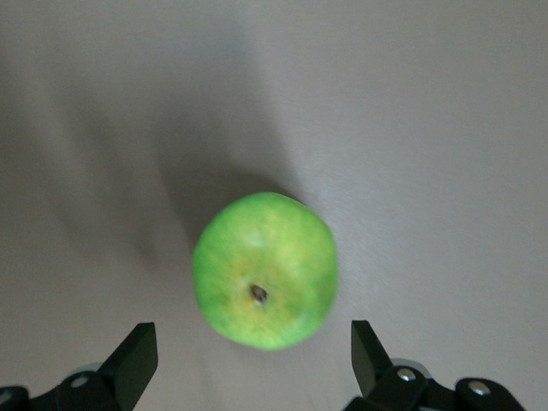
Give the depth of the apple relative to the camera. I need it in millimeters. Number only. 145
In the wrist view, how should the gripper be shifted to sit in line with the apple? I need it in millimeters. right 6 and up 40
